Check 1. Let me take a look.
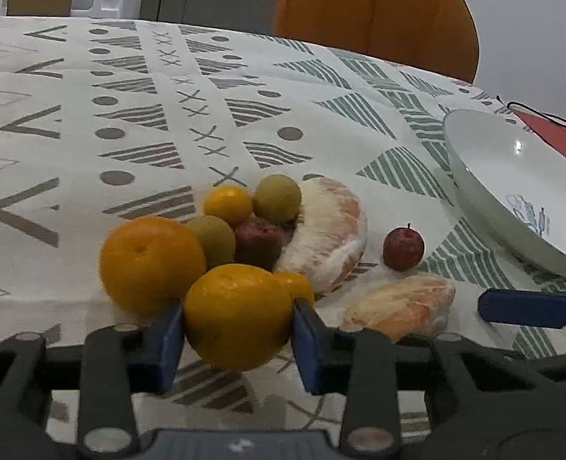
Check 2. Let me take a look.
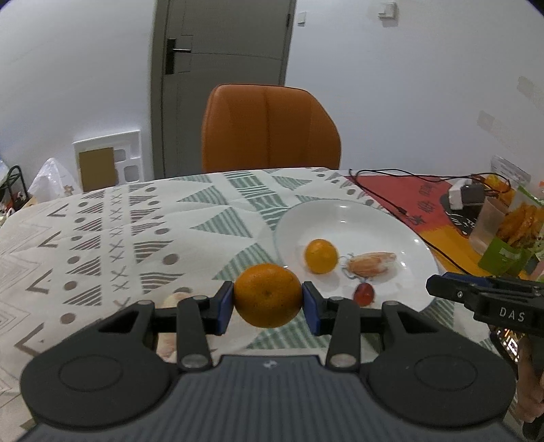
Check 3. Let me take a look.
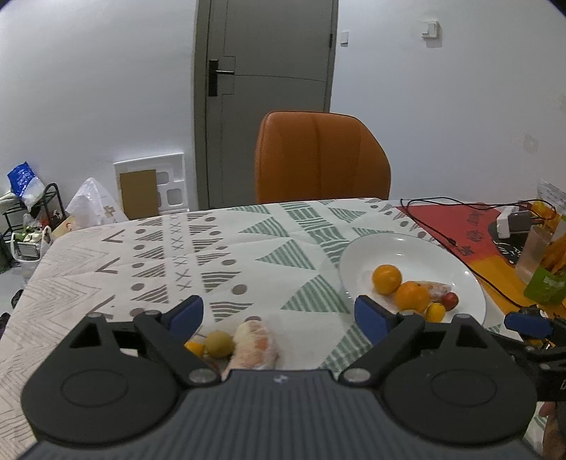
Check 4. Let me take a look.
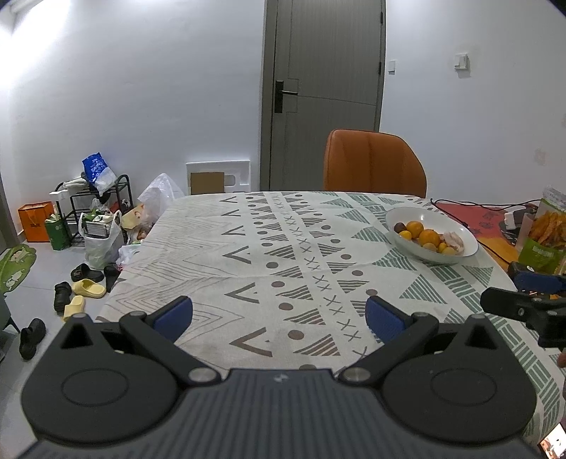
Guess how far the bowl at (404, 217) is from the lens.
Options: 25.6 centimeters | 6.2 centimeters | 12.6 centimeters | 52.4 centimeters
52.4 centimeters
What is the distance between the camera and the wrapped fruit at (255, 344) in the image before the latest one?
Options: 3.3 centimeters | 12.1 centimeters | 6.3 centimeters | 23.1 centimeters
23.1 centimeters
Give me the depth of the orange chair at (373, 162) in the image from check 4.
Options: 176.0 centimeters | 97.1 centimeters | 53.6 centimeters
97.1 centimeters
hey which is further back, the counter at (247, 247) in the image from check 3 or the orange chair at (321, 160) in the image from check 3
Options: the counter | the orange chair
the orange chair
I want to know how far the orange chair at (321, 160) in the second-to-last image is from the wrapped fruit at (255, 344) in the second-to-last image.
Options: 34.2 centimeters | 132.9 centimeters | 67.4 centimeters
67.4 centimeters
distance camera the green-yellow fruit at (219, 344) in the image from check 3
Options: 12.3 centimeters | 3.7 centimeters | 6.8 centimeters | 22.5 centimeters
22.5 centimeters
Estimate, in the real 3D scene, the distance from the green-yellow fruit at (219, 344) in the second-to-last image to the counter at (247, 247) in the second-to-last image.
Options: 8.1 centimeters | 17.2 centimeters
17.2 centimeters
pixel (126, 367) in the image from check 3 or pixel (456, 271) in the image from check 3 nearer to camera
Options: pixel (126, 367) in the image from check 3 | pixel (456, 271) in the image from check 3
pixel (126, 367) in the image from check 3
